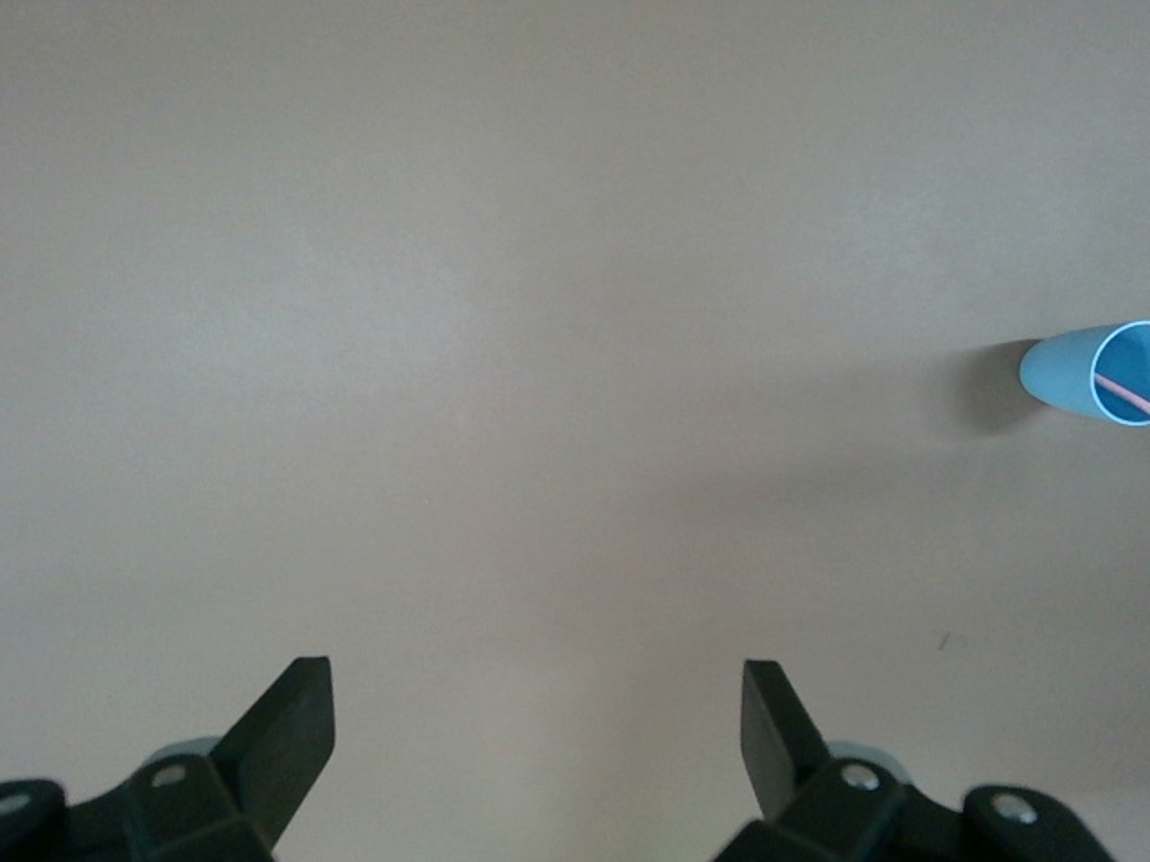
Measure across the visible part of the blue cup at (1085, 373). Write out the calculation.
Real size ~ 6.8 cm
Edge pixels: (1085, 329), (1085, 413)
Size in the image = 413 - 329 = 84 px
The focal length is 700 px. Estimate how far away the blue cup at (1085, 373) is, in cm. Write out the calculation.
Distance from the camera = focal length * real size / size in the image = 700 * 6.8 / 84 = 56.7 cm
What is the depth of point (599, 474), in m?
0.63
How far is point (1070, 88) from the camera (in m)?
0.59
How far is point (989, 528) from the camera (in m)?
0.64
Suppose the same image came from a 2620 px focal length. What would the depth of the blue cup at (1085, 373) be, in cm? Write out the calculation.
Distance from the camera = focal length * real size / size in the image = 2620 * 6.8 / 84 = 212.1 cm
